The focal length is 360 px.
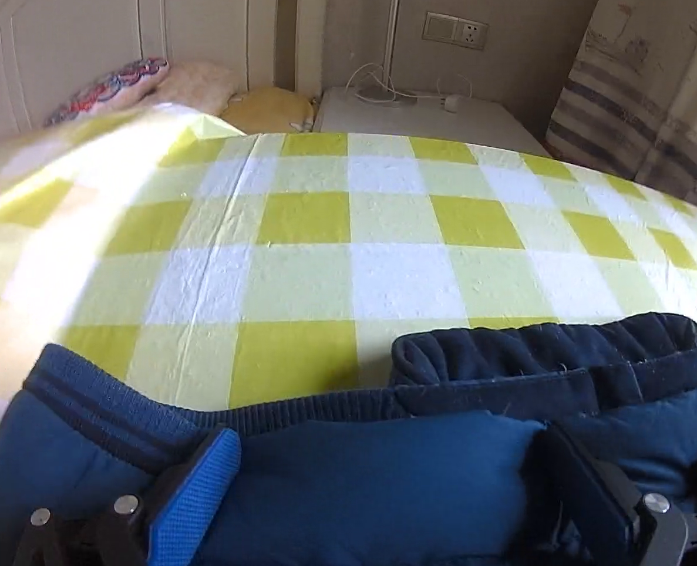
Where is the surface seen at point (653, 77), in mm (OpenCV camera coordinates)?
(614, -475, 467)

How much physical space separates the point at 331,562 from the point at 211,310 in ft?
0.424

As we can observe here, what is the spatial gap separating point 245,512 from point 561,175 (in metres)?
0.360

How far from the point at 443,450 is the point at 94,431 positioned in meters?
0.116

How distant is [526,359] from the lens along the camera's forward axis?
140 millimetres

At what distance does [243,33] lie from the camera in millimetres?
718

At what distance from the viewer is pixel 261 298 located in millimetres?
177

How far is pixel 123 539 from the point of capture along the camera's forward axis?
0.049 metres

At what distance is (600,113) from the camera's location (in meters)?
0.589

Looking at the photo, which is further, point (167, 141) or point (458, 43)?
point (458, 43)

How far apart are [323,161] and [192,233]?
0.378 ft

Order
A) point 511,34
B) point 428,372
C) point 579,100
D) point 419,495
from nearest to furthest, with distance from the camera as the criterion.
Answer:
point 419,495, point 428,372, point 579,100, point 511,34

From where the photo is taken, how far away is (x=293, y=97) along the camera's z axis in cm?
77.6

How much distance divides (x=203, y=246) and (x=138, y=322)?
0.059m

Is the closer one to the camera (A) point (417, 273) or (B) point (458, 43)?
(A) point (417, 273)

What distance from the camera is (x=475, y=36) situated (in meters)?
0.754

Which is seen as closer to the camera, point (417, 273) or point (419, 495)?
point (419, 495)

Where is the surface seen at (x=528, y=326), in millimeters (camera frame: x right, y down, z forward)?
(87, 19, 159)

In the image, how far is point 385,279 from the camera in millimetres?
189

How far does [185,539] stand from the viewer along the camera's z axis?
0.215 ft

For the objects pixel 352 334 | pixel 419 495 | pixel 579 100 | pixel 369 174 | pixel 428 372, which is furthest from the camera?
pixel 579 100

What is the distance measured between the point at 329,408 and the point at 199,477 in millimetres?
54

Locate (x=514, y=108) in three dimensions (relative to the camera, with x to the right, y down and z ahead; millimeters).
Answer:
(461, -526, 893)
